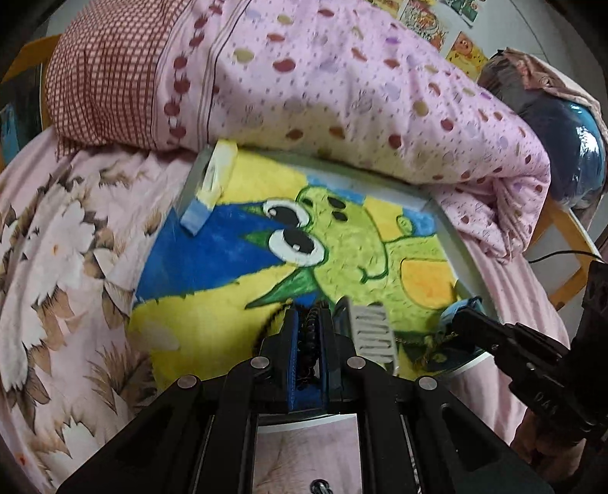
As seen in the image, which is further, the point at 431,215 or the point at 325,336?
the point at 431,215

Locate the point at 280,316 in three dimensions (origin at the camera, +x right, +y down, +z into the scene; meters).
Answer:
(-0.017, 0.051, 0.168)

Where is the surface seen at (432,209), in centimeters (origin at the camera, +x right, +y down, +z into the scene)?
(20.8, -6.3, 34.1)

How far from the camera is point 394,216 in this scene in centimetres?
30.9

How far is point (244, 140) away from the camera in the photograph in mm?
219

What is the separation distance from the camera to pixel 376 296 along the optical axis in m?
0.21

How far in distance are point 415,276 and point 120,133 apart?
39.1 centimetres

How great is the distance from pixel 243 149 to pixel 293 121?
0.06 meters

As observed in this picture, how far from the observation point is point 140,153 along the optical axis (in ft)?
0.77

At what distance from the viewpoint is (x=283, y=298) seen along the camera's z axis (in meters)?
0.18

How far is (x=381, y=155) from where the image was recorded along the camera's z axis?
9.53 inches

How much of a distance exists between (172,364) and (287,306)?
0.325 ft

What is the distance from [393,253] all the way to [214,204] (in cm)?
20.0

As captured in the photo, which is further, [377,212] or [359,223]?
[377,212]

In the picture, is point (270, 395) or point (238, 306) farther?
point (238, 306)

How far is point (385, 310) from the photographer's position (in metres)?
0.14

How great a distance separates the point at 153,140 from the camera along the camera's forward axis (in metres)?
0.21
